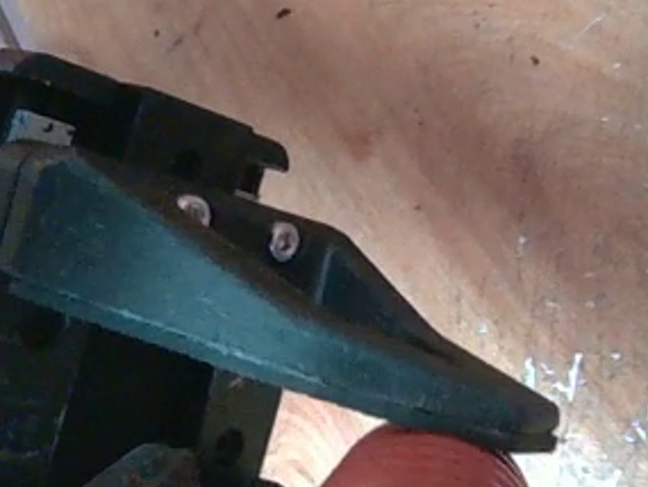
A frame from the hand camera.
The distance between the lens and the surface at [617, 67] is 31.0 centimeters.
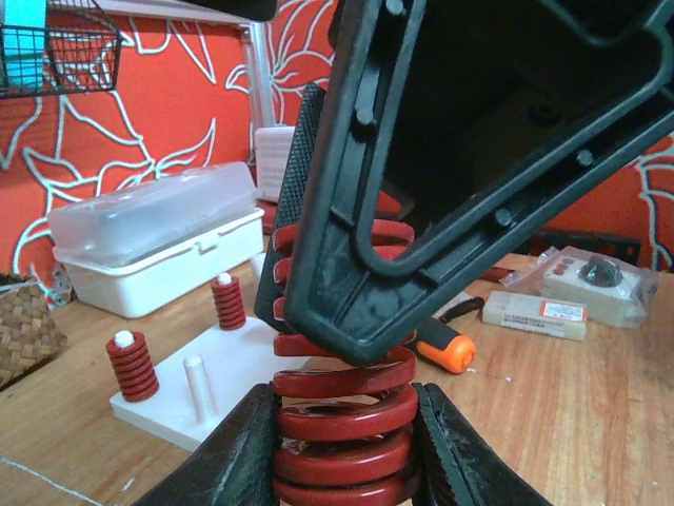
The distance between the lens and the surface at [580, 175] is 6.6 centimeters.
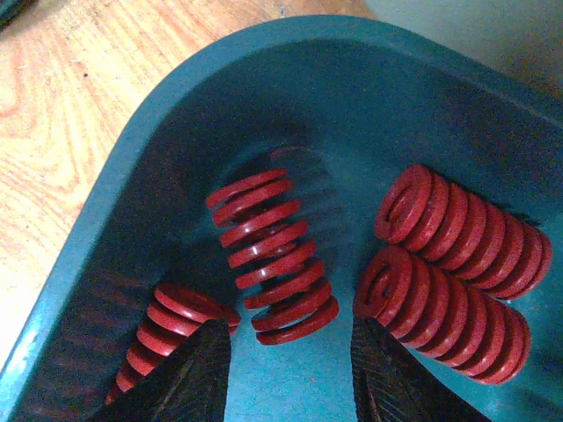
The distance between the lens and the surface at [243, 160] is 12.7 centimeters.
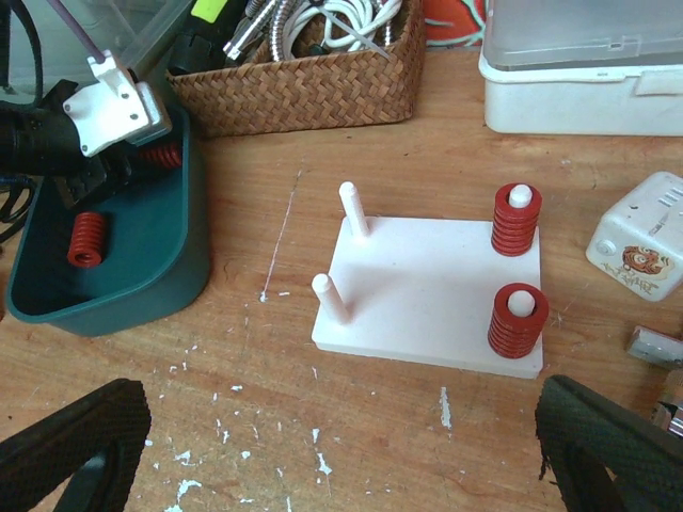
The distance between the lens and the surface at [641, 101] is 33.2 centimeters.
